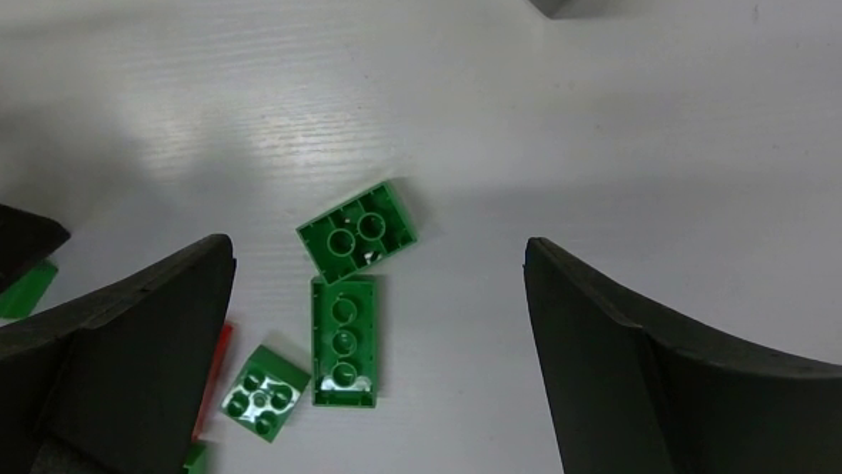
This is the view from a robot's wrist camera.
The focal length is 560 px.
Question: If the picture were mirrored vertically, on which side of the green lego at (x=367, y=229) would the small green brick at (x=19, y=300) show up, right or left?
Answer: left

Question: If an object at the centre and the small green brick at (x=19, y=300) were listed from left to right, would the small green brick at (x=19, y=300) be listed after or before the centre object?
Answer: before

